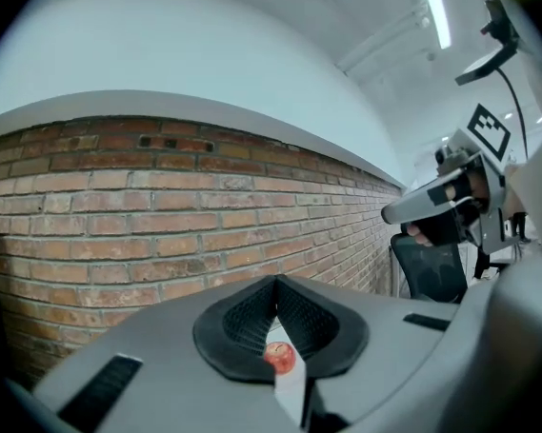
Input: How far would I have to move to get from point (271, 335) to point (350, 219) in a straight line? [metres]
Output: 0.691
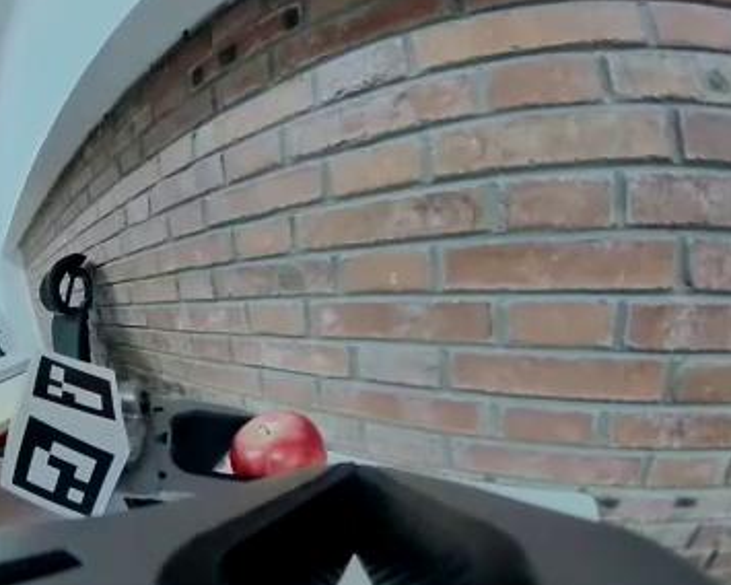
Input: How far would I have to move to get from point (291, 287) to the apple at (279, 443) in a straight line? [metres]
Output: 0.234
